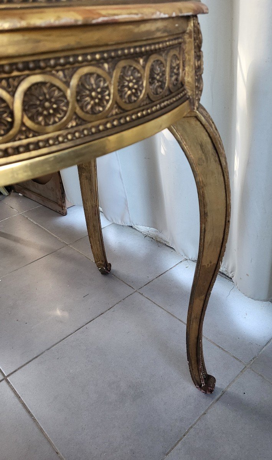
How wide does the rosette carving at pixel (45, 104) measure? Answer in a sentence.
Edge to edge, the rosette carving at pixel (45, 104) spans 6 cm.
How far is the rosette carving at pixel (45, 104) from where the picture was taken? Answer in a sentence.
The rosette carving at pixel (45, 104) is at a depth of 64 cm.
